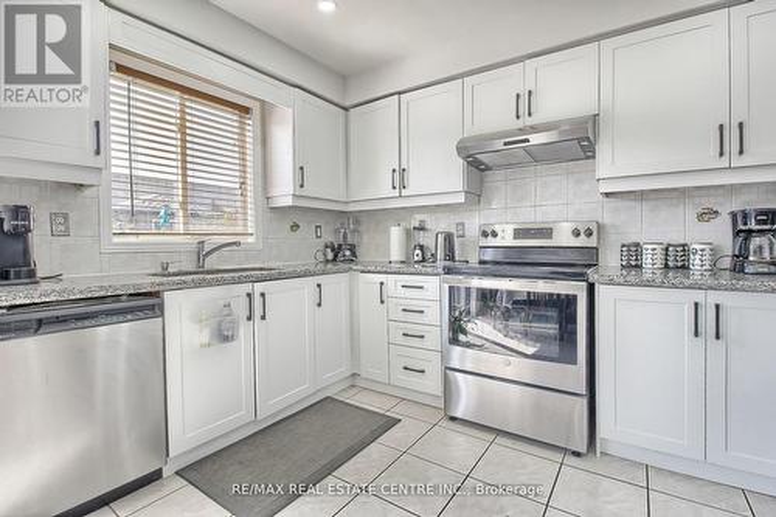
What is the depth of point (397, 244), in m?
3.04
